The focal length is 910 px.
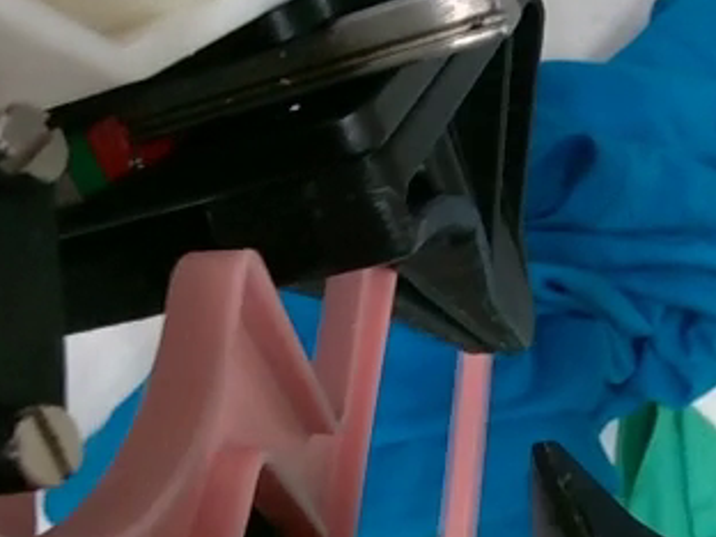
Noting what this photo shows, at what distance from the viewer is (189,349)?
0.263ft

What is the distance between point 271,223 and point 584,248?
27.9cm

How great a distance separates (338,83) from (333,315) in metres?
0.046

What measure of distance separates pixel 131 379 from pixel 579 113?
21.4cm

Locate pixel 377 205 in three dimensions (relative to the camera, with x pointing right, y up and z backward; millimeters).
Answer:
(2, 7, -101)

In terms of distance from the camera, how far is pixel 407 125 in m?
0.105

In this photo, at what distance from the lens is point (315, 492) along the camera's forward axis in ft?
0.343

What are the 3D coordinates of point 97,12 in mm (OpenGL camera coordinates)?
(-22, 22, -82)

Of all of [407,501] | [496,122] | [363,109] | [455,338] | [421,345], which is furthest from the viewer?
[421,345]

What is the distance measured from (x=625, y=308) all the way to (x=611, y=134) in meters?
0.073

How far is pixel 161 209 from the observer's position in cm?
10.9

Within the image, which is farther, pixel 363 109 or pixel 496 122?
pixel 496 122

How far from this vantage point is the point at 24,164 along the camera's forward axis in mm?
67

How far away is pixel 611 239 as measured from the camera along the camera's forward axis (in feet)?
1.201

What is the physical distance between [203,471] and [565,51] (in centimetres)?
40.2

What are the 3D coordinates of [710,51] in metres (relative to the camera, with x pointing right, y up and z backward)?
(0.165, 0.102, -0.419)

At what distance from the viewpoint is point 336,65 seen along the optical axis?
0.100 m

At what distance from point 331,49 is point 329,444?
4.7cm

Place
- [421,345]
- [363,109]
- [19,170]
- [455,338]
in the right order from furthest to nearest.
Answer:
[421,345]
[455,338]
[363,109]
[19,170]

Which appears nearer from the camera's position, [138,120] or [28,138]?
[28,138]

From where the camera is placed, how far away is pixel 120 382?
37.8 cm

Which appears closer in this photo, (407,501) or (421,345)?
(407,501)

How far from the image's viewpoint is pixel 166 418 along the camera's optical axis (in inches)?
2.98
